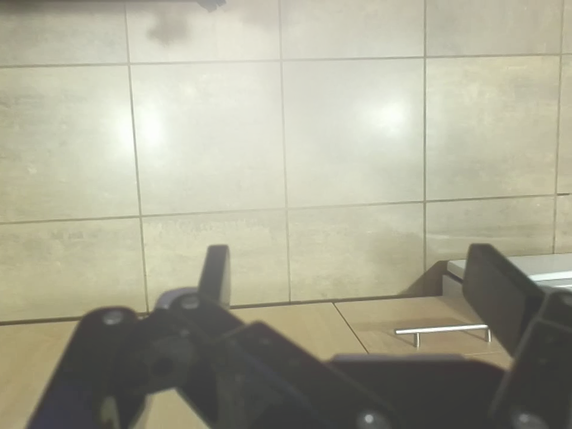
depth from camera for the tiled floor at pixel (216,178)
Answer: That's 104.8 centimeters.
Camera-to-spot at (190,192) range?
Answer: 104.3 centimeters.
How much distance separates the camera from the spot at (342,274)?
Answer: 112.2 centimeters, roughly.
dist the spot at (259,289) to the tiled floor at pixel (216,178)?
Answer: I'd say 29.7 centimeters.
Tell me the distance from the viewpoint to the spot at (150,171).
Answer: Looks like 102.5 centimeters.
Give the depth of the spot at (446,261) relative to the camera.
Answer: I'd estimate 115.5 centimeters.
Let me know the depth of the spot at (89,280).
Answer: 103.3 centimeters.
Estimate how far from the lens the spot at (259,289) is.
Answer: It's 109.6 centimeters away.
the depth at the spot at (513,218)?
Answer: I'd say 116.2 centimeters.
